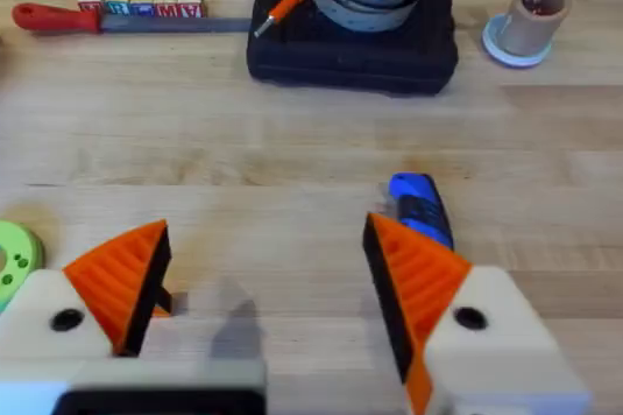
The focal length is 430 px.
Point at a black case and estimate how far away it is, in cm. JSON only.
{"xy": [308, 51], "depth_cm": 46.1}
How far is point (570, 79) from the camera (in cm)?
51.6
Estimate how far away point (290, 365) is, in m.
0.382
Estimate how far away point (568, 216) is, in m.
0.442
